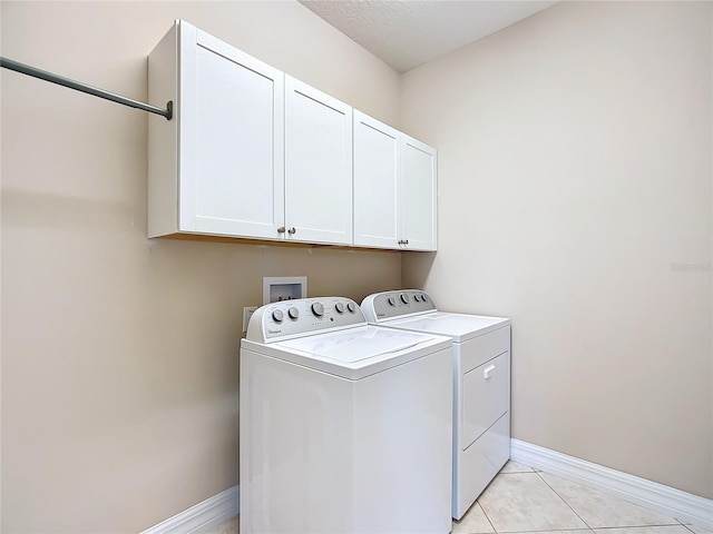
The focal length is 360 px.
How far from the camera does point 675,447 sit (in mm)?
1647

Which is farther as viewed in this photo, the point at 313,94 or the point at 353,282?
the point at 353,282

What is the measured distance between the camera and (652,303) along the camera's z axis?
170 centimetres

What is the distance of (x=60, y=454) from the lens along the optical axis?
1.20 m

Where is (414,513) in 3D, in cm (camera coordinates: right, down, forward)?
(21, 88, 128)

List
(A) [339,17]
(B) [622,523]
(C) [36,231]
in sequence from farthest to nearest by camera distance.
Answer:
(A) [339,17], (B) [622,523], (C) [36,231]

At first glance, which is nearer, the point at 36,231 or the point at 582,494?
the point at 36,231

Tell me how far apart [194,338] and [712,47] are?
2.55m

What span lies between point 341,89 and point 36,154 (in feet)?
5.17

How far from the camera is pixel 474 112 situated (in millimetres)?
2299

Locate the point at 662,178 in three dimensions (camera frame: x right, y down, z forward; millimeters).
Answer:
(1411, -409, 1665)

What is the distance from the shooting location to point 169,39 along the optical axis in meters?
1.25

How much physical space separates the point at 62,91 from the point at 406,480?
1751 mm

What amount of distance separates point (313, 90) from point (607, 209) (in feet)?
5.09

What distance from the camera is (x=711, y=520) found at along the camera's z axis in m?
1.55

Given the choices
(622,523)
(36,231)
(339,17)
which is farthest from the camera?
(339,17)

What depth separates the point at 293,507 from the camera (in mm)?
1250

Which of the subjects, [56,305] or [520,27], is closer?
[56,305]

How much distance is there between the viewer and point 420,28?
2.18 m

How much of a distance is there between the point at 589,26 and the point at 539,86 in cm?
33

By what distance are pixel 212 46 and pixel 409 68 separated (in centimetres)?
174

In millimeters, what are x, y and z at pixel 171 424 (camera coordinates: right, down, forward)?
(-750, 637, 1459)

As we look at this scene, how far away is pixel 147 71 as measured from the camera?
4.60 ft
